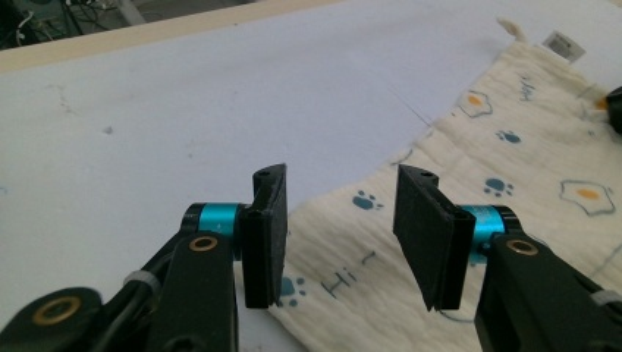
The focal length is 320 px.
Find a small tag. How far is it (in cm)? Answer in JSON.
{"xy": [558, 41], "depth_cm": 29.8}
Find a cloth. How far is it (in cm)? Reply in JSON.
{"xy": [521, 150], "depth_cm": 20.8}
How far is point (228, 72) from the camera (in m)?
0.24
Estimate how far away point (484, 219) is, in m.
0.08
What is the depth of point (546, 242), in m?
0.17
